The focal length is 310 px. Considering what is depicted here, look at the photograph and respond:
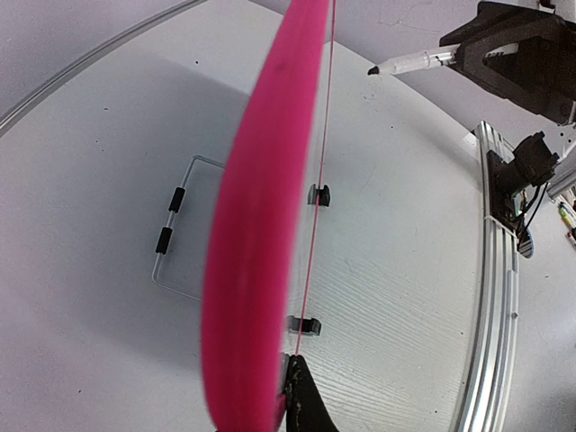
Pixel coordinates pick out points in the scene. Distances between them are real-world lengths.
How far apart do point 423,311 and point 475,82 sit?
299mm

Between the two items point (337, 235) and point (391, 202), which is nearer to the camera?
point (337, 235)

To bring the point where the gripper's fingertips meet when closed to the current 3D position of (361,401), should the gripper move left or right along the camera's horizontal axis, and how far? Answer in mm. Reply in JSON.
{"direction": "right", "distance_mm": 85}

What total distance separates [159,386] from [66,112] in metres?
0.35

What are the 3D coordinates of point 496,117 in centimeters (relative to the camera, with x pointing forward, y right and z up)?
(59.9, 52.9, 22.9)

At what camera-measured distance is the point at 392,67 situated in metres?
0.13

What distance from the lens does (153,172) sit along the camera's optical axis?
32.7 centimetres

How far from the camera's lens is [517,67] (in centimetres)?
13.4

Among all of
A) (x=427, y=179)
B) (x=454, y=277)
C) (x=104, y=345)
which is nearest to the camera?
(x=104, y=345)

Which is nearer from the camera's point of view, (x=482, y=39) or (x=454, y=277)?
(x=482, y=39)

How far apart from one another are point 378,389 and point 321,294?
5.01 inches

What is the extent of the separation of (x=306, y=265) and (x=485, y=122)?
625 mm

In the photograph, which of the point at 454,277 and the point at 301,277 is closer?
the point at 301,277

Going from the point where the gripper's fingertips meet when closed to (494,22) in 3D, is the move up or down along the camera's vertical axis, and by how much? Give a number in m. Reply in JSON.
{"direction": "up", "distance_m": 0.162}

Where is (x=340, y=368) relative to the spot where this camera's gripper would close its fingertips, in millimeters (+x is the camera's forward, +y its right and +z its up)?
(193, 62, -112)

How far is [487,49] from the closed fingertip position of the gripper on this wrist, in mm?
177

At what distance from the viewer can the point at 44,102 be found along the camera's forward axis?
322 mm

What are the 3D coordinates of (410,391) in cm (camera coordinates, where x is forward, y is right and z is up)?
(29.2, 15.2, -20.9)

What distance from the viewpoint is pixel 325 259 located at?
13.48 inches

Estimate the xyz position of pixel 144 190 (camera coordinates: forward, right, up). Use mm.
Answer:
(314, -149, 23)

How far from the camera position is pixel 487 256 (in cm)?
42.9

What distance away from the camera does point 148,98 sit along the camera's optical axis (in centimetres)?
37.5

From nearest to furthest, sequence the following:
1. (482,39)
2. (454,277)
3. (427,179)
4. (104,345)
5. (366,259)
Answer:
1. (482,39)
2. (104,345)
3. (366,259)
4. (454,277)
5. (427,179)

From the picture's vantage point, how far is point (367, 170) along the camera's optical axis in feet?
1.42

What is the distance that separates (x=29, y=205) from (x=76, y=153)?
8.5 cm

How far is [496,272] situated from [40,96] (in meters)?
0.76

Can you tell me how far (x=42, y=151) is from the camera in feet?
0.96
